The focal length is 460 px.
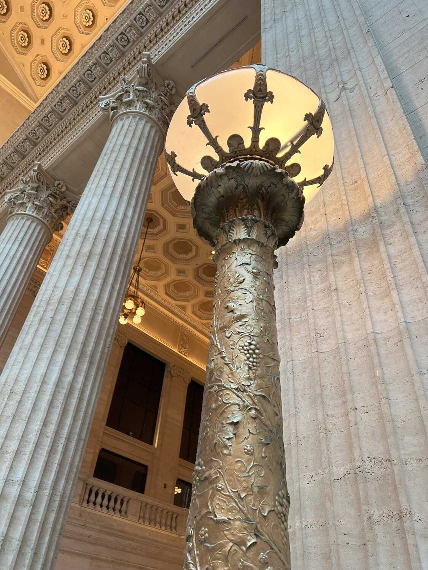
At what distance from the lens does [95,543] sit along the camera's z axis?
854 cm

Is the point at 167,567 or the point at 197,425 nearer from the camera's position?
the point at 167,567

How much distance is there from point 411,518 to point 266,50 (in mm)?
3525

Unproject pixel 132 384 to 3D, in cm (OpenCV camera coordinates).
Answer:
(-217, 264, 1217)

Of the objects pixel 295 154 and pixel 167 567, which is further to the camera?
pixel 167 567

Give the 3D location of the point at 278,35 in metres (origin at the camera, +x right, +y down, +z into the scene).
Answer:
(0.53, -2.06, 3.79)

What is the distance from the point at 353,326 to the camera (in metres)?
1.83

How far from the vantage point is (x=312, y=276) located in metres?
2.14

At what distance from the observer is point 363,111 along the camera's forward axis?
255 cm

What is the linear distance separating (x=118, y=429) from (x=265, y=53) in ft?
31.6

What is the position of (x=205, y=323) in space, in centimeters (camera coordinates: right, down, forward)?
(-28, 120, 1449)

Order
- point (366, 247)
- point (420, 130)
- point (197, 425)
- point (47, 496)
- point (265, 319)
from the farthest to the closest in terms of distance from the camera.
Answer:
point (197, 425) → point (47, 496) → point (420, 130) → point (366, 247) → point (265, 319)

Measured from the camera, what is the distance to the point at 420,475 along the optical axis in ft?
4.40

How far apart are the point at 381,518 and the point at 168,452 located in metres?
11.1

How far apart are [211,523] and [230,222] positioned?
2.56 ft

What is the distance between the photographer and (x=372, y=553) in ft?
4.25

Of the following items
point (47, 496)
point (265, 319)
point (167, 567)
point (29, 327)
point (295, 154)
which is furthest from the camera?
point (167, 567)

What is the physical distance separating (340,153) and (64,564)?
27.9ft

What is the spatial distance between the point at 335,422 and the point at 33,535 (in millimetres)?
2525

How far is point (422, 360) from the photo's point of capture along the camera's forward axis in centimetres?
154

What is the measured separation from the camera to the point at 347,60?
2963 mm

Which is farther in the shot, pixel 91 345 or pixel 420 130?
pixel 91 345

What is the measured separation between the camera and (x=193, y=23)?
6.22 meters
